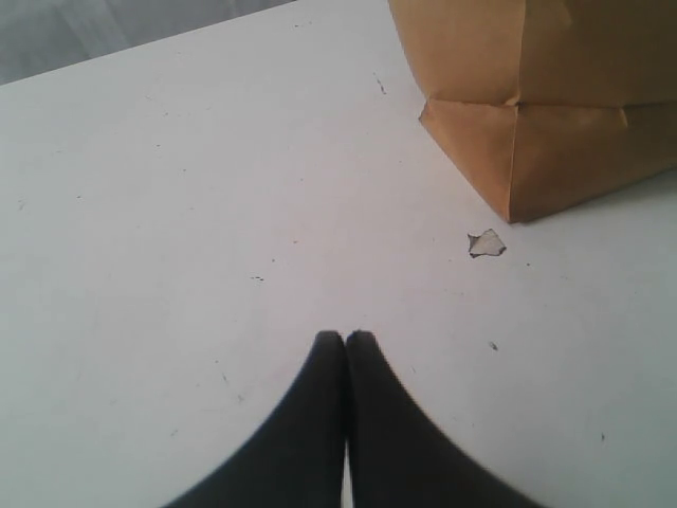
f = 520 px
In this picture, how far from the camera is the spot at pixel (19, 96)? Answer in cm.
62.8 centimetres.
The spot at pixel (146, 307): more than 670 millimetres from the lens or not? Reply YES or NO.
NO.
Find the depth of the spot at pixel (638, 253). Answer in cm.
27.6 centimetres.
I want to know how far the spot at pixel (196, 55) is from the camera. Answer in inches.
23.5 inches.
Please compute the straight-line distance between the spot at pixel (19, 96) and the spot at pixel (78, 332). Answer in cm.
43.7 centimetres.
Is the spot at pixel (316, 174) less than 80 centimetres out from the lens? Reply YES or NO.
YES.
